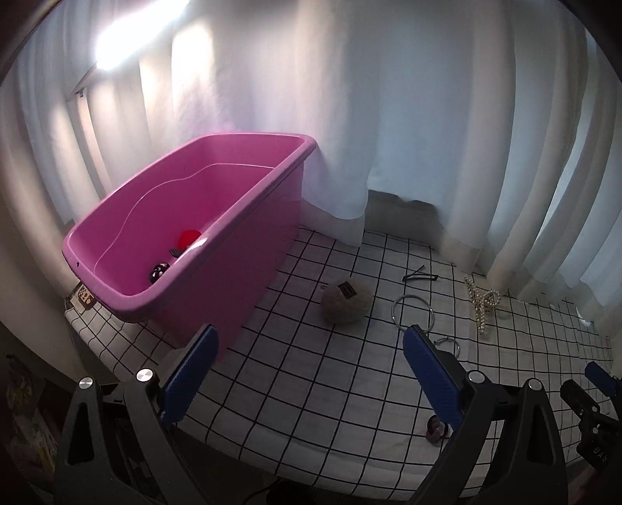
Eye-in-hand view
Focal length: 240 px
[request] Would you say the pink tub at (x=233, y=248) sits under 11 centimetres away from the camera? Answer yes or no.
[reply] no
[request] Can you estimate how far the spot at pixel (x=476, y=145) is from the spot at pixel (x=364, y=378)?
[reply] 35.1 centimetres
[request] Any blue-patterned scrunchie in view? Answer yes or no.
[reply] no
